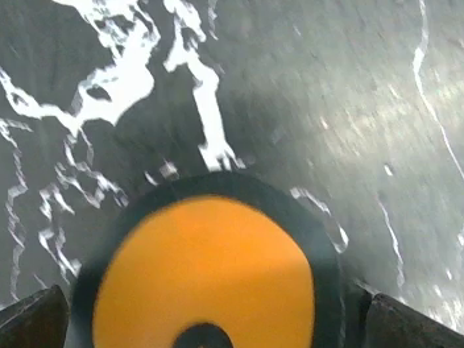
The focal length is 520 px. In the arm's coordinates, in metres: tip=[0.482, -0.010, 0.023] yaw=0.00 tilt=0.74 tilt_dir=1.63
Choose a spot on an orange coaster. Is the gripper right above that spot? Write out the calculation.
Orange coaster: pixel (203, 303)
Going straight down, the gripper lands at: (215, 301)
Offset right in the image ≈ -0.004 m
Offset up in the image ≈ -0.001 m
Image right, in the arm's axes = (cos(yaw), sin(yaw)) = (cos(0.00), sin(0.00)) = (1.000, 0.000)
Image up, in the arm's axes = (-sin(yaw), cos(yaw)) = (0.000, 1.000)
Move = offset right × image right + offset up × image up = -0.004 × (1.000, 0.000) + (-0.001) × (0.000, 1.000) = (-0.004, -0.001) m
New position = tip + move = (0.482, -0.010) + (-0.004, -0.001) = (0.478, -0.011) m
Length of the move = √((-0.004)² + (-0.001)²) = 0.004 m
Lined up (within 0.02 m)? 0.004 < 0.02, so yes
